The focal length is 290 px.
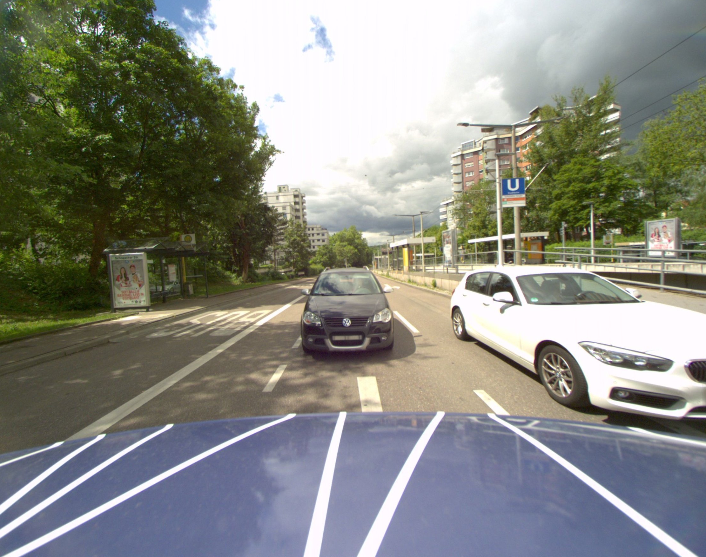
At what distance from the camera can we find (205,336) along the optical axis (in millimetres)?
7404

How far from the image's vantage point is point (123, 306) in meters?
10.4

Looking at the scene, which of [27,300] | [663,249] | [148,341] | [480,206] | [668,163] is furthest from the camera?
[480,206]

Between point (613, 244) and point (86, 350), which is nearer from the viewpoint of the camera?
point (86, 350)

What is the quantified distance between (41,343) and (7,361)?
1548 millimetres

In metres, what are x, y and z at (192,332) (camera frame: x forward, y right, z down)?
(7.80, -4.40, 1.47)

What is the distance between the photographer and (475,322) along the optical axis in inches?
189

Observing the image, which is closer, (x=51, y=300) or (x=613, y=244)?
(x=51, y=300)

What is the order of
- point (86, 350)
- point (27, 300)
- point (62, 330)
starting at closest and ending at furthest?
point (86, 350)
point (62, 330)
point (27, 300)

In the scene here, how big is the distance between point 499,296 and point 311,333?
3171mm

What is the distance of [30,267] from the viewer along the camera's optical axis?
13.5 m

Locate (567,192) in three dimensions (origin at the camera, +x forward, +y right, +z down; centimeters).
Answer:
(3968, 2886, -1163)

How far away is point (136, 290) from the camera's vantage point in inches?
408

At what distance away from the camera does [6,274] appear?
502 inches

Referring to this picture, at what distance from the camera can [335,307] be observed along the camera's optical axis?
205 inches

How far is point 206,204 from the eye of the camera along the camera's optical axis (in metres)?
15.7

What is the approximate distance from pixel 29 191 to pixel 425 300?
513 inches

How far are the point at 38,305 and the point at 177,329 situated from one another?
8580 millimetres

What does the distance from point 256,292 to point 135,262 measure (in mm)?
8609

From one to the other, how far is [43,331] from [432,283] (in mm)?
15929

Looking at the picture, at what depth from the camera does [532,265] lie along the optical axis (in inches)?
912

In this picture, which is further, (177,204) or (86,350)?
(177,204)

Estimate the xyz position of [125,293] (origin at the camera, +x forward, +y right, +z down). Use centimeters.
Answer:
(1035, -837, 54)
